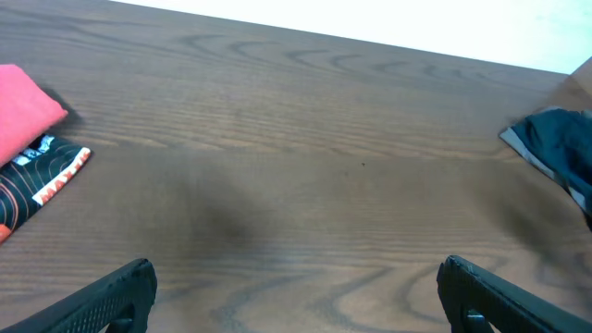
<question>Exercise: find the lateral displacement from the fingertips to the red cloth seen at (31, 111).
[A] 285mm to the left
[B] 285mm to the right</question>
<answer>A</answer>
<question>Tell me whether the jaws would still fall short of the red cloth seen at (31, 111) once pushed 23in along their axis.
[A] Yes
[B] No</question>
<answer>B</answer>
